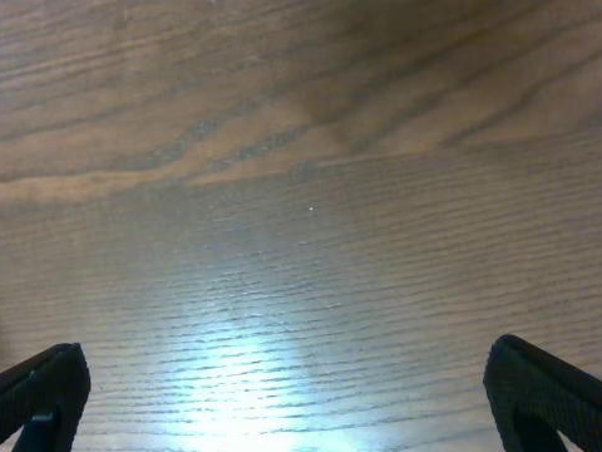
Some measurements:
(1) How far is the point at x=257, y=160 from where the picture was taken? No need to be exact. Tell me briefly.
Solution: The point at x=257, y=160 sits about 9 inches away.
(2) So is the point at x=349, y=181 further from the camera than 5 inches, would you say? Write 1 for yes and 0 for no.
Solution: 1
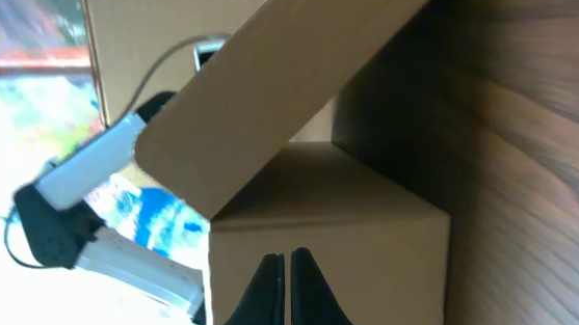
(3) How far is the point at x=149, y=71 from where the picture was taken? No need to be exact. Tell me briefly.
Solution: The point at x=149, y=71 sits about 36 inches away.
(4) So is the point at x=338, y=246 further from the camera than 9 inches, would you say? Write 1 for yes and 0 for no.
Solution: 0
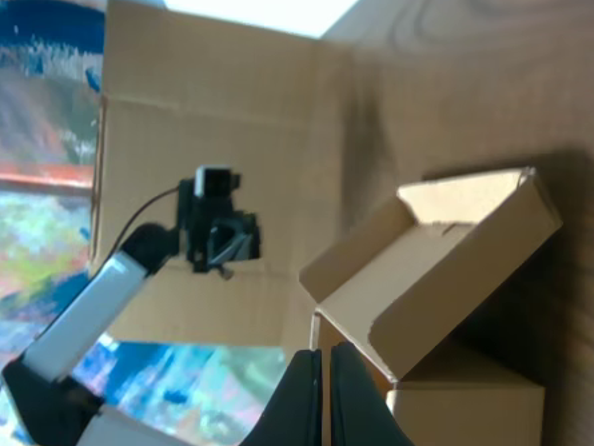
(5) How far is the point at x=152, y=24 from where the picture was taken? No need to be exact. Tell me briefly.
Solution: The point at x=152, y=24 sits about 39 inches away.
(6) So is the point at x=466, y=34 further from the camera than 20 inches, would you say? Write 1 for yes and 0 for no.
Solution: 0
